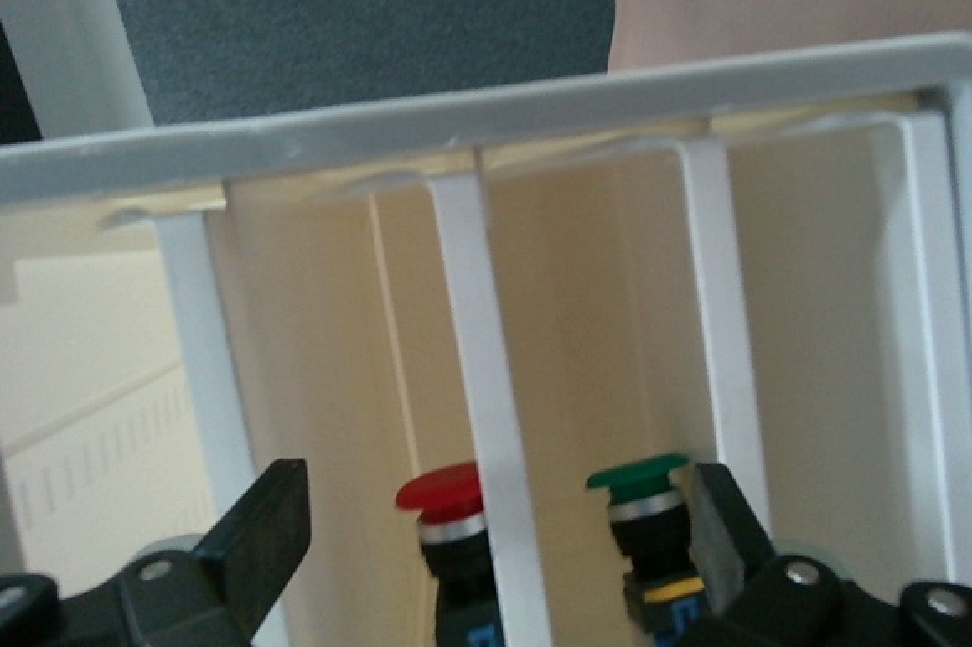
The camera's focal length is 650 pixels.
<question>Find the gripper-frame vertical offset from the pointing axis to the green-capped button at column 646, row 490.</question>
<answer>down by 1.0 in</answer>
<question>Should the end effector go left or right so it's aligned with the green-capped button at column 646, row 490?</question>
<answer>right</answer>
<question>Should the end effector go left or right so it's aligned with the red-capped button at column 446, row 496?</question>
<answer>left</answer>
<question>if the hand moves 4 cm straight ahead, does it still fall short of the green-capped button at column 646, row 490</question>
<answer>yes</answer>
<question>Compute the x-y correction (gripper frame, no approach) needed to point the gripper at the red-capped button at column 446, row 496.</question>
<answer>left by 0.8 in / down by 0.9 in</answer>
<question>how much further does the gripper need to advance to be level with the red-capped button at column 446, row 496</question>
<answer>1.8 in</answer>
